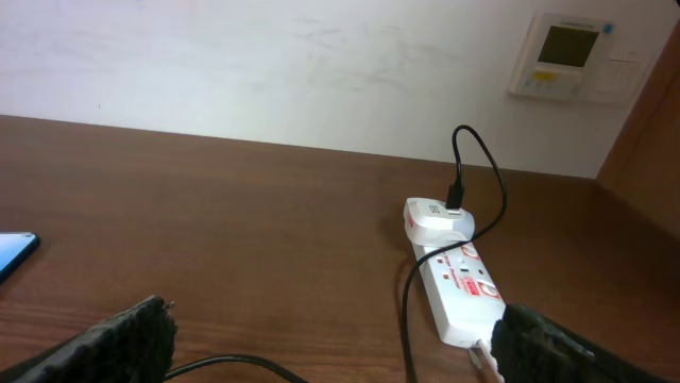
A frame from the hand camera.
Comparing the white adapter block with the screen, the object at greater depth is the screen.
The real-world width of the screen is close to 0.054 m.
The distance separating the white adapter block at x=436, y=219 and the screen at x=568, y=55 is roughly 0.409 m.
